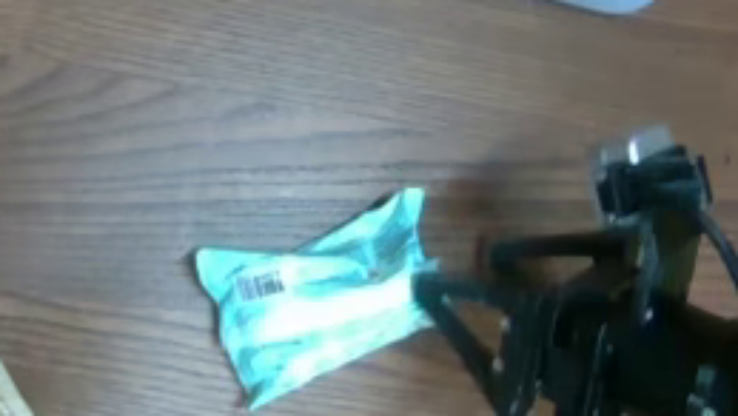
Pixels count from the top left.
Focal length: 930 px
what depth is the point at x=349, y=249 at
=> ~20.3 inches.
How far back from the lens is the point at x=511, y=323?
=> ~16.8 inches.
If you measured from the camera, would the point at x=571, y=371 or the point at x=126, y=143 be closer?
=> The point at x=571, y=371.
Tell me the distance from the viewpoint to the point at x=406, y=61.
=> ~21.2 inches.
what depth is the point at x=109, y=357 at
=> ~18.7 inches.
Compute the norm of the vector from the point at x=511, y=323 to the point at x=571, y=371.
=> ~1.3 inches.
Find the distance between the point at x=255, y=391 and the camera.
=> ~19.4 inches.
